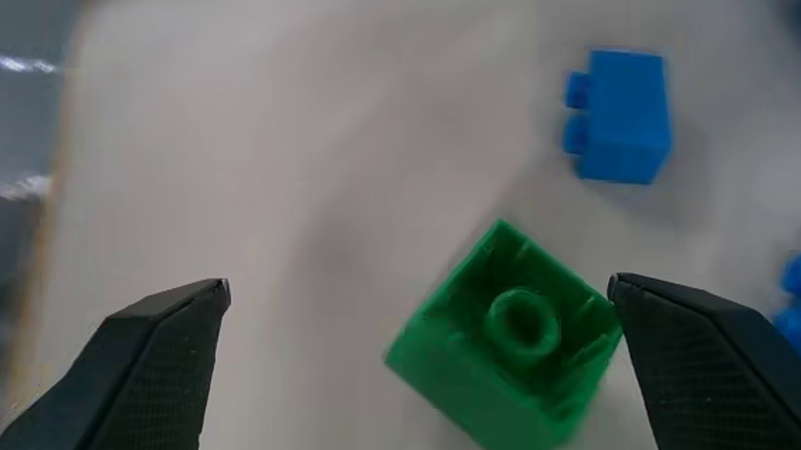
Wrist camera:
Prompt: Next: overall length of the blue block near (621, 117). (Unit: mm) Roughly is fine. Leave out the unit.
Response: 34

Prompt: Grasp planning: width of the blue block near (621, 117) in mm? Roughly is fine. Leave out the unit.
Response: 24

Prompt: So which is further, the blue block near (621, 117) or the green block near (511, 342)?
Response: blue block

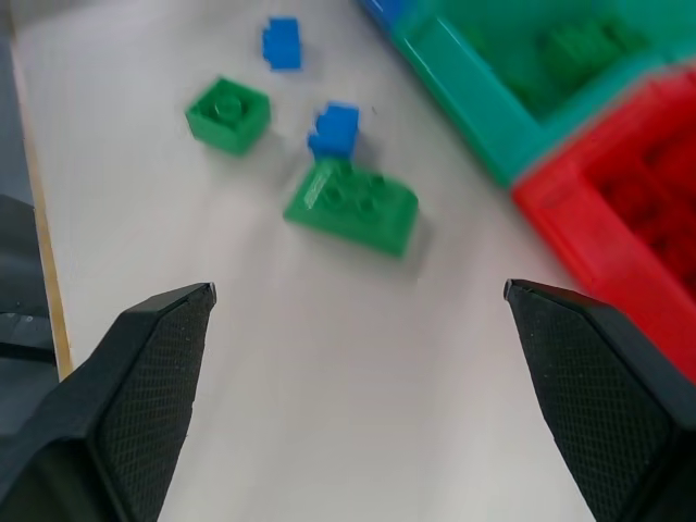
Prompt: Next: overall length of the long green block near (352, 203). (Unit: mm) Roughly is fine. Leave out the unit.
Response: 59

Prompt: Grasp planning: width of the long green block near (352, 203) in mm? Roughly is fine. Leave out the unit.
Response: 33

